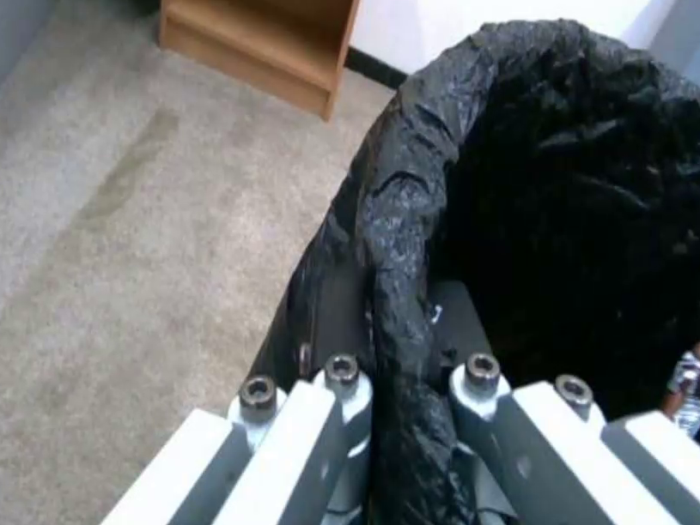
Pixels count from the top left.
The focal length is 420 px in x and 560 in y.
* **3D dist point x=119, y=99 to point x=268, y=172:** 28cm
* **distance from camera to point x=258, y=17:** 105cm
* **depth at point x=161, y=256:** 57cm
* **point x=349, y=348 or point x=185, y=453 nearer camera:** point x=185, y=453
* **estimated depth of point x=119, y=99:** 76cm
